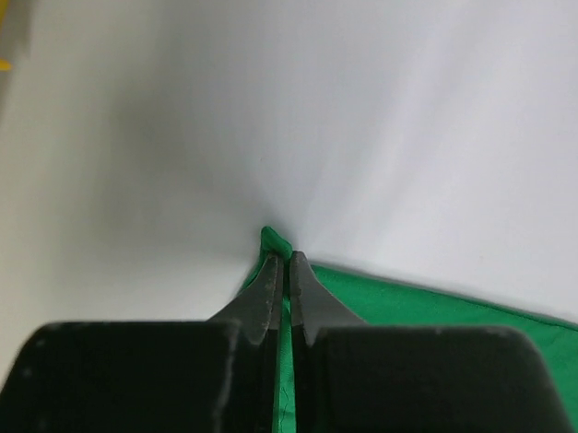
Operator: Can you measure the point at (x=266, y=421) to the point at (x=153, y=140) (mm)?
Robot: 97
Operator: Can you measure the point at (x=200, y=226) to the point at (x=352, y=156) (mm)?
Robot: 65
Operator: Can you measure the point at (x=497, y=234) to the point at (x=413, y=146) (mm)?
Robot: 62
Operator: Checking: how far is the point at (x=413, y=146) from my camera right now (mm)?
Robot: 142
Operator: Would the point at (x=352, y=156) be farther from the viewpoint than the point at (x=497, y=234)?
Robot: No.
